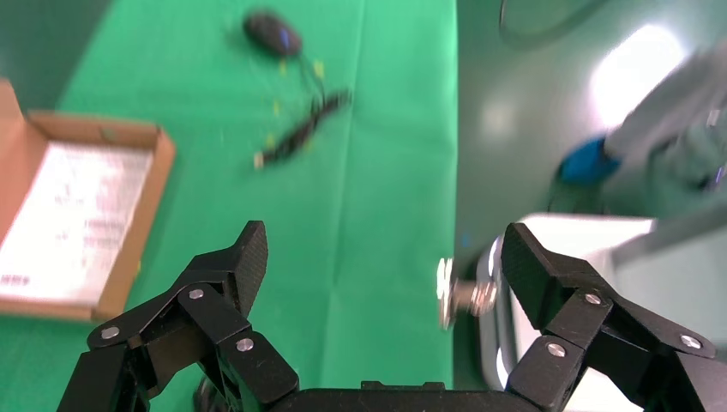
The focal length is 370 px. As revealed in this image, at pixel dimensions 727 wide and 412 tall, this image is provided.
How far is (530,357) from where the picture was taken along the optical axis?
8.0 cm

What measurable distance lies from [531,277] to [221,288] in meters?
0.10

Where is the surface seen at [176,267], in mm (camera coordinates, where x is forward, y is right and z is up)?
(415, -204, -69)

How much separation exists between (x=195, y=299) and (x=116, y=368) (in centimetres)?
2.4

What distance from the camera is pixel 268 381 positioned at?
0.246 feet

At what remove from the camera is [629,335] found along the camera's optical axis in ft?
0.33

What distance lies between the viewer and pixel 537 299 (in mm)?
125

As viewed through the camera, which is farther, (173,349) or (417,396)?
(173,349)

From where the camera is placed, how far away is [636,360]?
3.79 inches

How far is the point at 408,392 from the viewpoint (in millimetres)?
71

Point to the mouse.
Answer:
(272,33)

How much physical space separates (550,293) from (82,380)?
0.13 metres

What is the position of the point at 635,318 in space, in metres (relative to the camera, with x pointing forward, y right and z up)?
(0.098, 0.073, -0.030)

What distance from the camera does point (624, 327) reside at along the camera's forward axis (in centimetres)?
10.2

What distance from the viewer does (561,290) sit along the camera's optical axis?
4.42 inches
